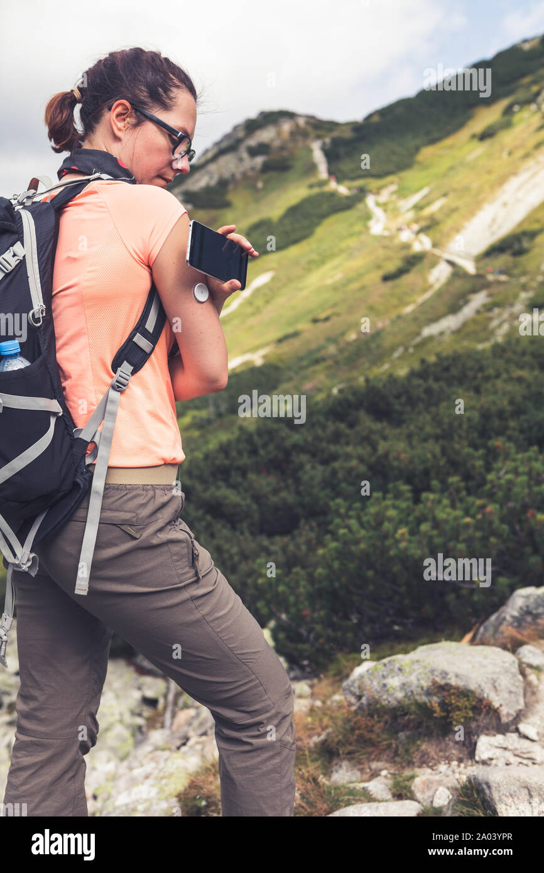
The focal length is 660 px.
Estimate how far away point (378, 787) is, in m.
3.457
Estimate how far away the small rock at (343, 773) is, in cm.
382.8
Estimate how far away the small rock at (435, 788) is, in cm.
332.4
